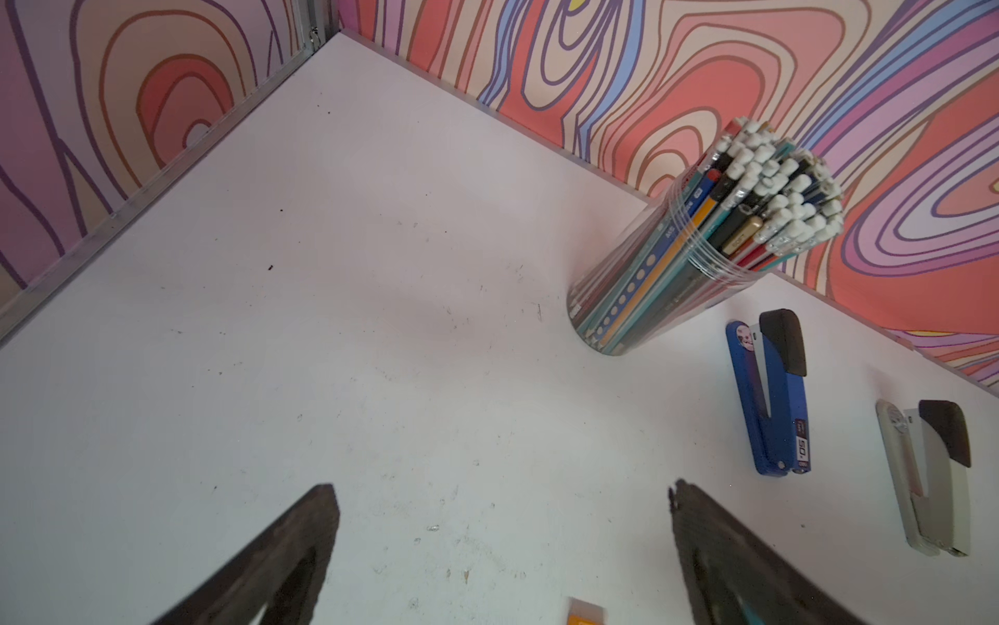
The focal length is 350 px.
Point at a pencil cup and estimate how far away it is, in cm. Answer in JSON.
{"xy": [664, 276], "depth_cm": 24.0}
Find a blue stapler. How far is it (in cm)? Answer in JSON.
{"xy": [765, 346], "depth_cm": 35.6}
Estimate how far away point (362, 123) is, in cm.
34.6
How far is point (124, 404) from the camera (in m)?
0.20
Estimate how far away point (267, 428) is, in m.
0.22
